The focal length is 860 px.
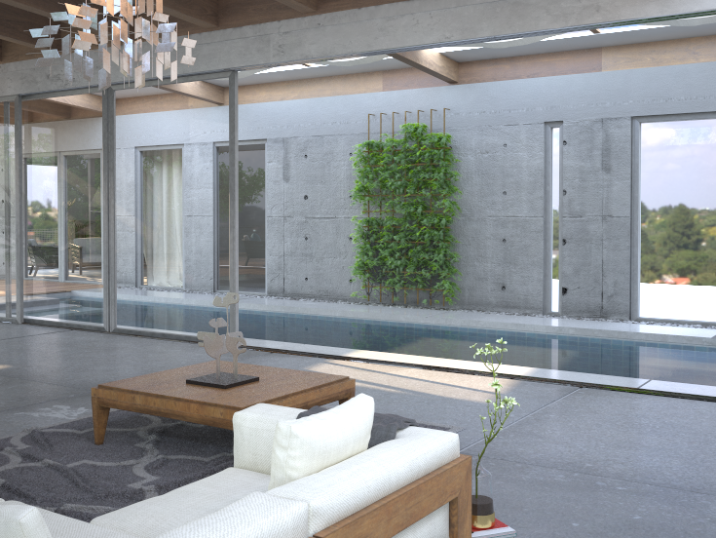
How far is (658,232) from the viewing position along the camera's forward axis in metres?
10.5

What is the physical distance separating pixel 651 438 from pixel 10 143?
8.20 metres

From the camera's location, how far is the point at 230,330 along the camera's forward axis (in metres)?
8.63

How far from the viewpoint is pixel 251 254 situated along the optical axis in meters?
13.9

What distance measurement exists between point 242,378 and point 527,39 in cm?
651

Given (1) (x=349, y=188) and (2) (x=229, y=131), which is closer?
(2) (x=229, y=131)

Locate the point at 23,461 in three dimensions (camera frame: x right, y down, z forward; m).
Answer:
(-1.77, 1.02, 4.58)

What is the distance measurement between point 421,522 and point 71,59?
8.01 metres

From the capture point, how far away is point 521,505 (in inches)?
156

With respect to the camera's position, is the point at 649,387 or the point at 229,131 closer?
the point at 649,387

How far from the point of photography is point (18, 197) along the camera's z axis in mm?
10219

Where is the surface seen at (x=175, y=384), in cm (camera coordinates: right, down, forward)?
(-103, 65, 491)

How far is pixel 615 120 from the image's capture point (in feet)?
34.7

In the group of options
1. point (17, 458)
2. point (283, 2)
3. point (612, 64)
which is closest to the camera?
point (17, 458)

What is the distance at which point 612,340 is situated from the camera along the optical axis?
9.51m

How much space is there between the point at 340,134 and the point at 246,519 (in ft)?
35.4

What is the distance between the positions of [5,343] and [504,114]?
22.0 feet

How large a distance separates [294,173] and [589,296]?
487 cm

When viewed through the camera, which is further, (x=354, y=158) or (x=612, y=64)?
(x=354, y=158)

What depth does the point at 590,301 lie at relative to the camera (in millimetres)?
10878

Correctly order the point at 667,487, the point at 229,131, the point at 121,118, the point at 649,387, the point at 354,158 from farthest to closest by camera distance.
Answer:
the point at 354,158, the point at 121,118, the point at 229,131, the point at 649,387, the point at 667,487

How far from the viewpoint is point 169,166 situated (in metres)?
8.98

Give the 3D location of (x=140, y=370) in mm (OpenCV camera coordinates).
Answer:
(-1826, 854, 7260)
